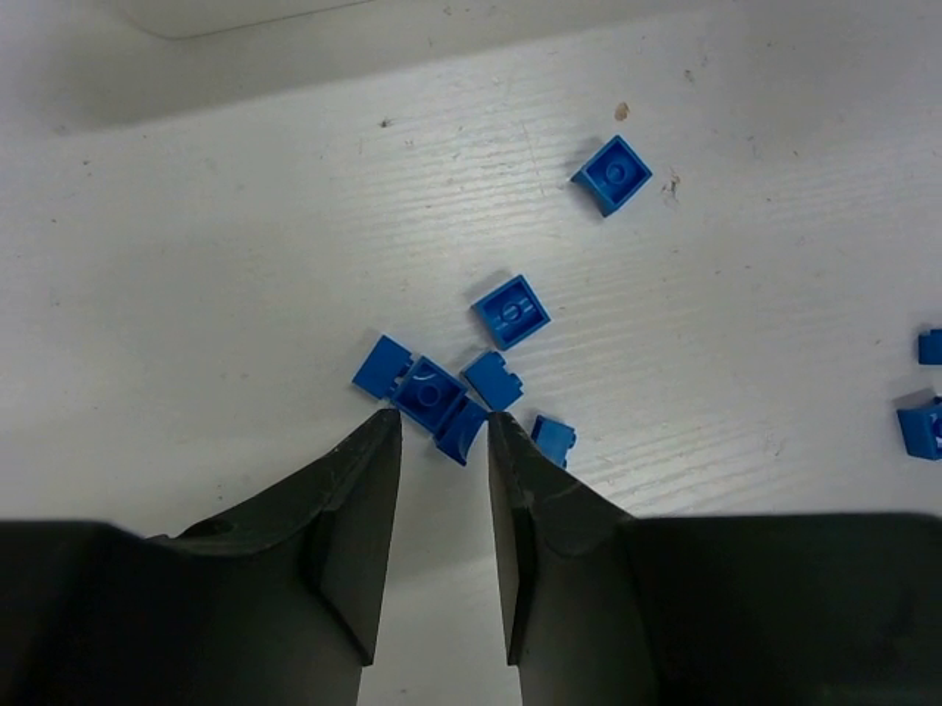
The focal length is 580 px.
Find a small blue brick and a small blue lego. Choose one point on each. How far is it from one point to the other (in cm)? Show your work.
Small blue brick: pixel (387, 361), depth ≈ 15.8 cm
Small blue lego: pixel (615, 172), depth ≈ 16.5 cm
Offset across the image ≈ 8.4 cm
Depth offset = 16.5 − 15.8 = 0.7 cm
Distance = √(offset across the image² + depth offset²) = √(8.4² + 0.7²) = 8.4 cm
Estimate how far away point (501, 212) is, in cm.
16.7
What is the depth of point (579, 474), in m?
0.172
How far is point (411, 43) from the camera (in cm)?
16.3
